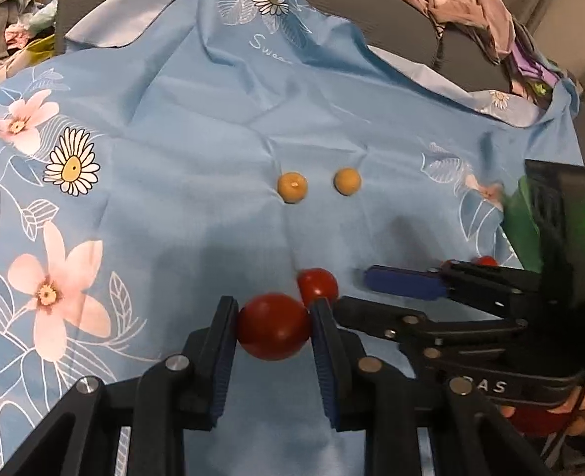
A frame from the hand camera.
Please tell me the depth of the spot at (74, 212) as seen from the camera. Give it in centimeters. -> Somewhere near 17.6 cm.
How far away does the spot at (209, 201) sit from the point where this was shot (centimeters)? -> 21.0 cm.
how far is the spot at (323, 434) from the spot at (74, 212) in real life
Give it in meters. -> I'd say 0.223 m.
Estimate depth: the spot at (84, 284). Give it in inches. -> 6.3 in.
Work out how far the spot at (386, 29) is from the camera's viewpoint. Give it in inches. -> 18.5 in from the camera.
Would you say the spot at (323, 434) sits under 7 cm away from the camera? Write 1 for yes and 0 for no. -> 0
